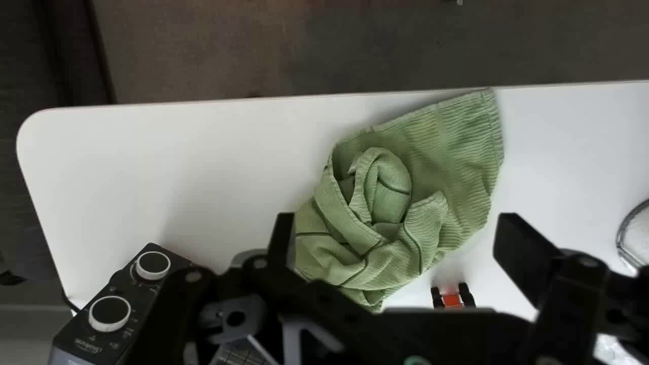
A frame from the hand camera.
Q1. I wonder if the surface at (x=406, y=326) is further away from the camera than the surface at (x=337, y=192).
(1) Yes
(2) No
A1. (2) No

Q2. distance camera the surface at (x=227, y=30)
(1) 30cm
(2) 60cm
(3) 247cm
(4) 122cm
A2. (4) 122cm

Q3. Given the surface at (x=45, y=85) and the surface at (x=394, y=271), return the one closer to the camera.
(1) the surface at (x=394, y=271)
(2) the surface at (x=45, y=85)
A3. (1) the surface at (x=394, y=271)

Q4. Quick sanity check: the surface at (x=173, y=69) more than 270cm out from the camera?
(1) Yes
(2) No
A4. (2) No

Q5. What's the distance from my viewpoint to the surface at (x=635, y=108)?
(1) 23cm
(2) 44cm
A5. (2) 44cm

